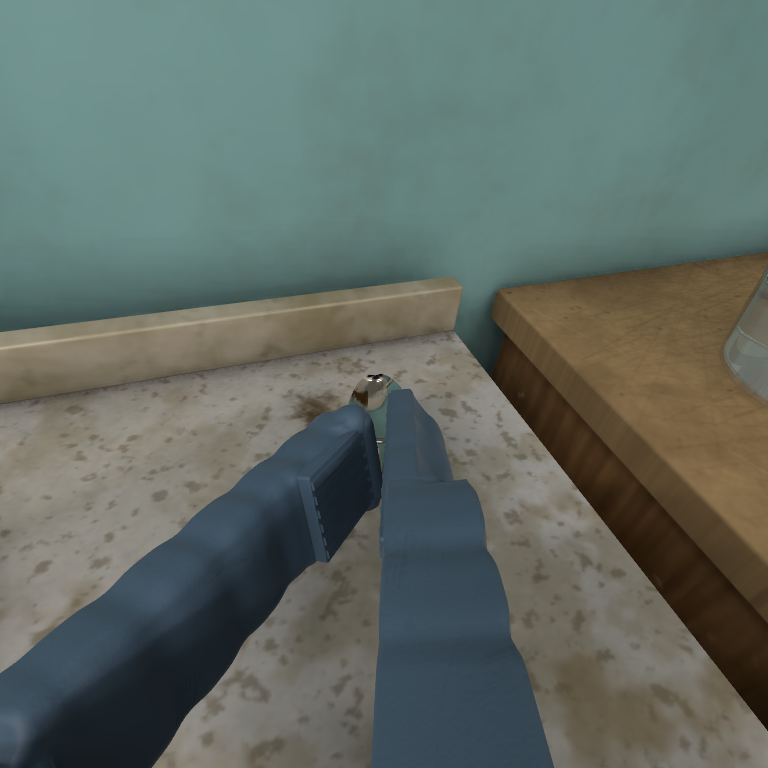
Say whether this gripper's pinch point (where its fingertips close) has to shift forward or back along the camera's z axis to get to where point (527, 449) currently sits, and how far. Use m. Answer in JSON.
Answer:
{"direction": "forward", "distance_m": 0.059}

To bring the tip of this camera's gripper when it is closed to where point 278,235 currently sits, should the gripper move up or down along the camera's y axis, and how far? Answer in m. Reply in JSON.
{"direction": "up", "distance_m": 0.108}

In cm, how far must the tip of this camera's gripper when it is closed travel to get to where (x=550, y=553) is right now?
9.0

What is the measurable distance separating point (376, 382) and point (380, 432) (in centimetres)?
2.9

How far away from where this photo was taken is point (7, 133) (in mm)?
209

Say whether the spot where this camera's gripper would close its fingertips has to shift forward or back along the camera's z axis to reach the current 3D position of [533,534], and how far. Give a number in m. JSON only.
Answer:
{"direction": "forward", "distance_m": 0.021}

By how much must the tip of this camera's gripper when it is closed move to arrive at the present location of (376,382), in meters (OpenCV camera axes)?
(-0.007, -0.020, 0.035)

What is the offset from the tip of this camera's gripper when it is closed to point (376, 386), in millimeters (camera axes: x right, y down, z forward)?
(-7, -18, 34)

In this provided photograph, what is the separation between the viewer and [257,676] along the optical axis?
0.16m

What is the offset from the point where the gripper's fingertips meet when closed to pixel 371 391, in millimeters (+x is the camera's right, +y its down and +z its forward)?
(-9, -16, 33)

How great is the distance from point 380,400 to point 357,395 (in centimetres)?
1.1

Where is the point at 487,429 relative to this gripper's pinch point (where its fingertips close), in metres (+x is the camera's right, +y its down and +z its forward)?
(0.053, 0.006, 0.067)

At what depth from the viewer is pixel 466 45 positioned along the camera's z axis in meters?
0.25

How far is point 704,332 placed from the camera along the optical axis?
35.2cm

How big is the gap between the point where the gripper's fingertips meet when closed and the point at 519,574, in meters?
0.08

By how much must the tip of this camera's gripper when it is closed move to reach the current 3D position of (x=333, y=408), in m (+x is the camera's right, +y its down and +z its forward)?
(-0.031, -0.006, 0.069)

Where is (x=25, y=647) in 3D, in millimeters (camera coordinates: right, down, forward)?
(-124, 91, 164)

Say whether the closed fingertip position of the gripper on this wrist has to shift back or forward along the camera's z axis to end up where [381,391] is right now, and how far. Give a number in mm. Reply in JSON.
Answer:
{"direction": "forward", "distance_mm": 33}

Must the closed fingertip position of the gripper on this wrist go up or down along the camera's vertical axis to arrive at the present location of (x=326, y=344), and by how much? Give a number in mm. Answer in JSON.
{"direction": "up", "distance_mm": 44}

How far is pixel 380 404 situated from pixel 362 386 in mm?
12
